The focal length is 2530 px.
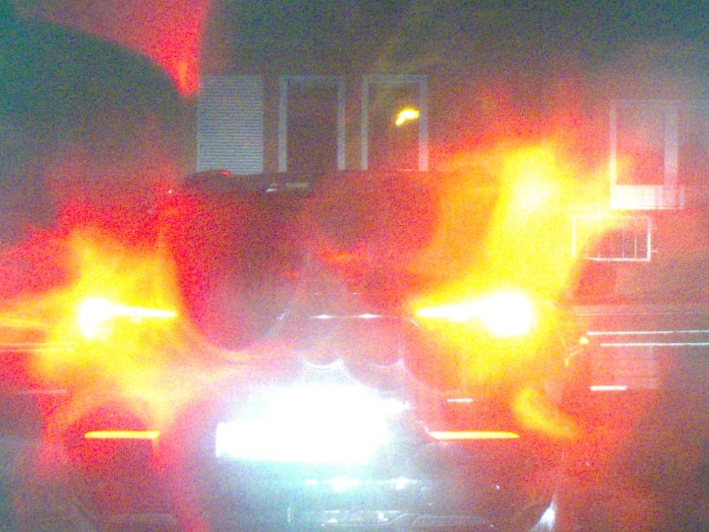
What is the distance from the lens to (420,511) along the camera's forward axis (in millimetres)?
8274

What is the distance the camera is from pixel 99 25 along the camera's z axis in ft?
99.7

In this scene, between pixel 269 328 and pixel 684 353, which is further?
pixel 684 353

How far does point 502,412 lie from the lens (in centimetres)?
833

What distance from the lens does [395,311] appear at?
8347 millimetres

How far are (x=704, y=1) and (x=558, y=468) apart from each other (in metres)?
22.8

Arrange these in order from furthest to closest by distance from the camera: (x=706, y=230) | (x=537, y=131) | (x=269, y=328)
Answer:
(x=537, y=131) > (x=706, y=230) > (x=269, y=328)

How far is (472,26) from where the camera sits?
30362 millimetres

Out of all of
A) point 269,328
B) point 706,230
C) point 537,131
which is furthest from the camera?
point 537,131

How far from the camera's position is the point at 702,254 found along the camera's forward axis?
27695 mm

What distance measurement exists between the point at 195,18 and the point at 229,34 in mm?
453

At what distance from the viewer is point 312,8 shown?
30478 mm

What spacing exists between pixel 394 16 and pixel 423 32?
41 centimetres

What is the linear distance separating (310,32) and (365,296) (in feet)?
73.1

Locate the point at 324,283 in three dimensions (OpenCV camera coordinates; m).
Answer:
(-0.10, 0.06, 8.37)

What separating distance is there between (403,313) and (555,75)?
2233 centimetres

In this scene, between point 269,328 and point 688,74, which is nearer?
point 269,328

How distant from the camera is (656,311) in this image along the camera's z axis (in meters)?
27.2

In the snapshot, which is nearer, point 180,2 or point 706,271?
point 706,271

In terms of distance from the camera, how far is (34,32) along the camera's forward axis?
29127 mm

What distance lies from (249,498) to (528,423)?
3.11ft

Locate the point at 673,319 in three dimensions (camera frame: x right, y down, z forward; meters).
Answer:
(3.41, 0.57, 27.19)

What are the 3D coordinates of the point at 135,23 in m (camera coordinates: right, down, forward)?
(-2.65, -2.92, 30.54)
